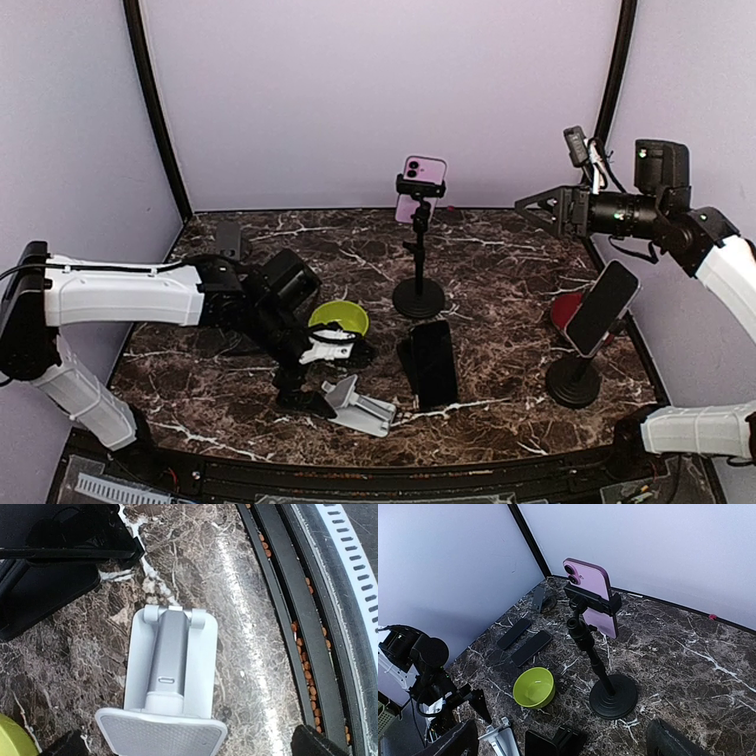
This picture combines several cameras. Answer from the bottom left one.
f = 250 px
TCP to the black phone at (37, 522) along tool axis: 89 mm
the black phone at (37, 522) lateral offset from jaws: 100 mm to the left
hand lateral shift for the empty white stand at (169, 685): 11 mm to the left
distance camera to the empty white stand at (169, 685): 139 mm
